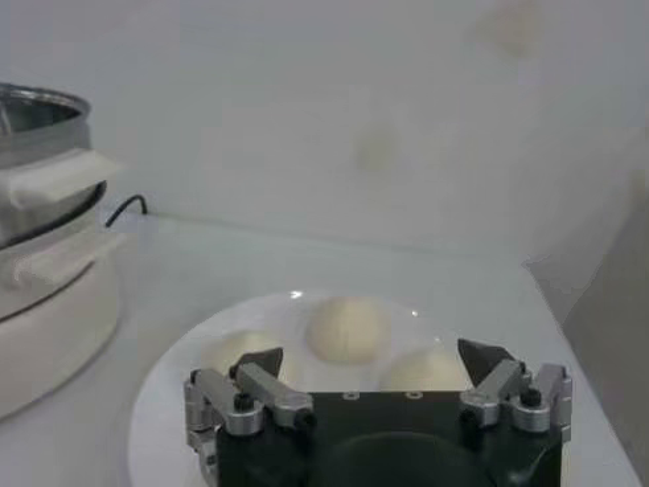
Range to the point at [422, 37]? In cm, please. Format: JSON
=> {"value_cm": 54.5}
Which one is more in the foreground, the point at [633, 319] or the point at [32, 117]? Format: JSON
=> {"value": "point at [32, 117]"}
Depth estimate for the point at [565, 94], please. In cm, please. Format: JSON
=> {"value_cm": 54.5}
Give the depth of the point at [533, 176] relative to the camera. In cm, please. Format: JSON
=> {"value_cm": 59.7}
